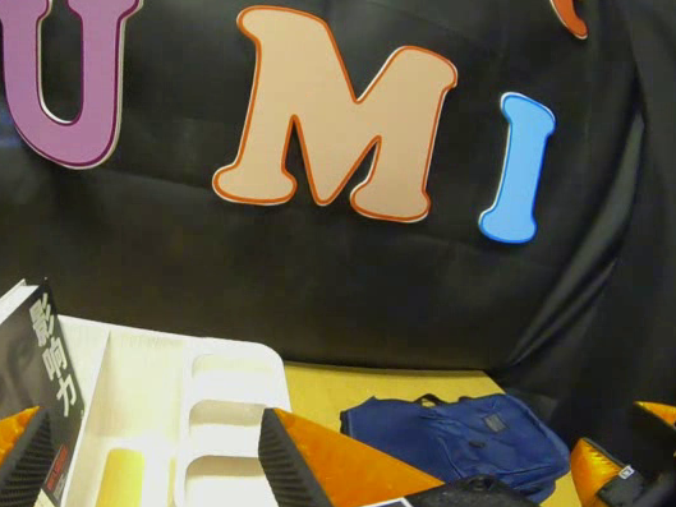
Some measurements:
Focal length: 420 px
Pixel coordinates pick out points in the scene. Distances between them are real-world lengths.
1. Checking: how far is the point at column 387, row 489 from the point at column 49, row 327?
33 cm
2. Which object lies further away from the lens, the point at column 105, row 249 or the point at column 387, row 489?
the point at column 105, row 249
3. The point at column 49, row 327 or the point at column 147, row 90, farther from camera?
the point at column 147, row 90
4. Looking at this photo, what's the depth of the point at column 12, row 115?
39 cm
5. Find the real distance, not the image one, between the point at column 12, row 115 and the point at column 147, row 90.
20 cm
